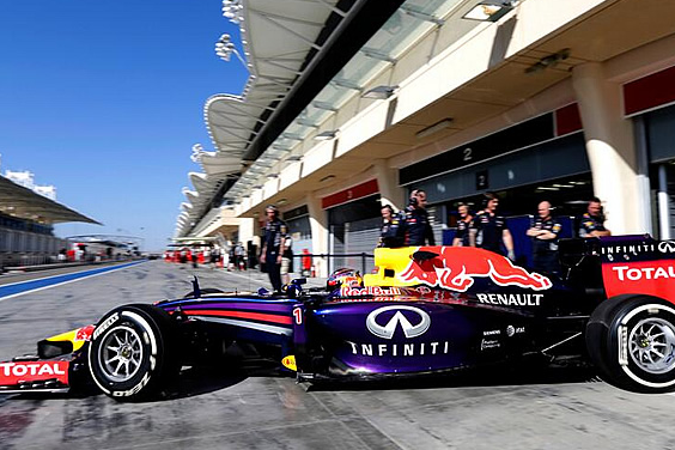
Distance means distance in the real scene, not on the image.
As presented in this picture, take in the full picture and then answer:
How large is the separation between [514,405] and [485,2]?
20.7ft

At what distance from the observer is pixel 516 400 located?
322 centimetres

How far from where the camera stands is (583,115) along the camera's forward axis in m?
7.95

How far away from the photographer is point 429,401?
3259 millimetres

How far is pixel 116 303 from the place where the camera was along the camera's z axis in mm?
9917

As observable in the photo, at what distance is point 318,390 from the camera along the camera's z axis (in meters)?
3.64

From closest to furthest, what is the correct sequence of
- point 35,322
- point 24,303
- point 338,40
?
point 35,322 → point 24,303 → point 338,40

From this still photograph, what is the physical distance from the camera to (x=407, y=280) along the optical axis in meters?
4.28

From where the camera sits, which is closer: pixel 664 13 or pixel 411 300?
pixel 411 300

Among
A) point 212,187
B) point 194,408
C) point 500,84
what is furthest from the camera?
point 212,187

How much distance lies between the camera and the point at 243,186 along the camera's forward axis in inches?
1382

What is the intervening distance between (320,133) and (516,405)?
15.2m

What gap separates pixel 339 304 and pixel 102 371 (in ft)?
5.51

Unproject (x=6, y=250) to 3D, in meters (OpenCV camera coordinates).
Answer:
(-24.13, 1.86, 37.04)

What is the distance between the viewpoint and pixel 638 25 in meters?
6.43

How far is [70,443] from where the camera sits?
2685mm

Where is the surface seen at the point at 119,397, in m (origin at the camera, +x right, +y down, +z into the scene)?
(-1.45, 1.15, 3.37)

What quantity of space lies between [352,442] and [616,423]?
4.94ft

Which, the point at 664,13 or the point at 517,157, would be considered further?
the point at 517,157

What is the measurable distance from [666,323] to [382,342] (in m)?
1.99

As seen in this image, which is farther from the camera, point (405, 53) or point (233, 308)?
point (405, 53)

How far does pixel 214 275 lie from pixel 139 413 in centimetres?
1984

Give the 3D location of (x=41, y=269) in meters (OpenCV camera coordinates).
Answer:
(-19.89, 3.00, 34.04)
